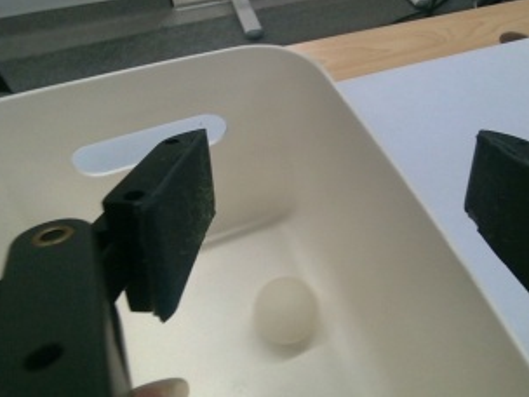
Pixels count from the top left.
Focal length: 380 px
Operator: Hey, how wide's the white ball?
Robot: About 43 mm.
Operator: Guess how far the white ball is from the lens.
Robot: 260 mm or so.
